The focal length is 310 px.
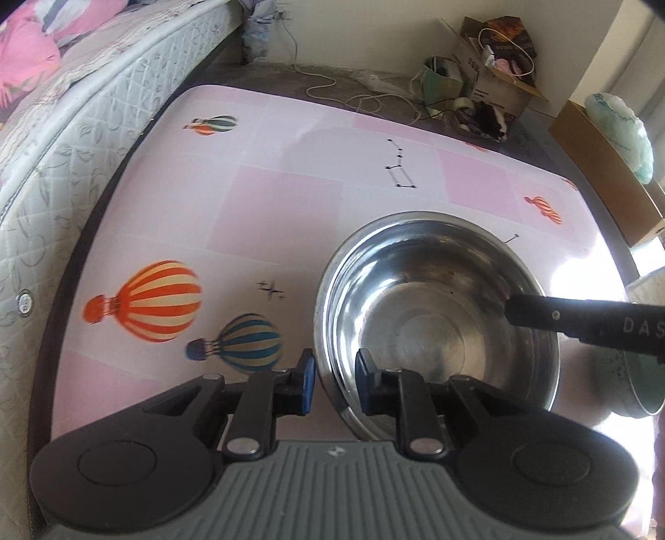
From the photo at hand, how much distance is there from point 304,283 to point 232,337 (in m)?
0.063

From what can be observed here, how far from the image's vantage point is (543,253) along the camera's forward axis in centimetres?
27.6

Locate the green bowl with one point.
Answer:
(640, 386)

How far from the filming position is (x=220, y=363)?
0.183m

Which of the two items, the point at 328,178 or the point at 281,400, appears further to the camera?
the point at 328,178

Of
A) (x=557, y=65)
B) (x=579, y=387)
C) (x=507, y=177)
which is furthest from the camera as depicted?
(x=557, y=65)

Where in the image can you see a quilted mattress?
(83, 125)

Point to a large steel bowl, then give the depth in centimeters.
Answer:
(437, 316), 18.1 centimeters

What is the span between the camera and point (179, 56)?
61.0 cm

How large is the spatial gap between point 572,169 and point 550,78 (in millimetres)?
696

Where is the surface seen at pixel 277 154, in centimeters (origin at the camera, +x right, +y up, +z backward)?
(-5.5, 12.5, -27.7)

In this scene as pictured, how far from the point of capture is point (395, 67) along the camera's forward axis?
1.273 m

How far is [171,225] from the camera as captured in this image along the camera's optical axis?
0.220 metres

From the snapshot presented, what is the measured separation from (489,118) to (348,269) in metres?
1.286

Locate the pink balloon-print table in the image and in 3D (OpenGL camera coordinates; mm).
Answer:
[291, 200], at (-37, 71, -253)

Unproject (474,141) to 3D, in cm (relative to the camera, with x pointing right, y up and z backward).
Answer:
(54.8, 56.0, -104.0)

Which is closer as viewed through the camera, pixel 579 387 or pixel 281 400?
pixel 281 400

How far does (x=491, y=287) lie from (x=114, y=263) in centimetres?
27.4

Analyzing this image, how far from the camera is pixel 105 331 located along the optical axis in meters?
0.172

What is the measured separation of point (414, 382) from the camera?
8.9 centimetres

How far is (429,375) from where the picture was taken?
0.556ft
